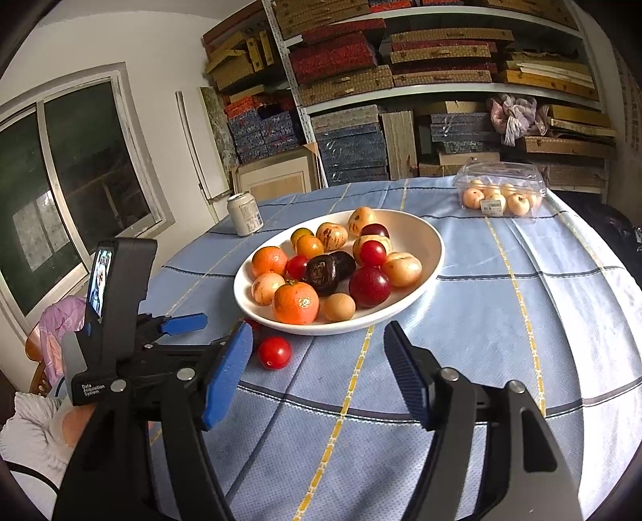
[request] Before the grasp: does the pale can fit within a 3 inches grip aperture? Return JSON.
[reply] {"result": true}
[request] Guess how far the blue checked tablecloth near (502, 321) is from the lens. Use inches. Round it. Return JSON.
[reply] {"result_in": 7}
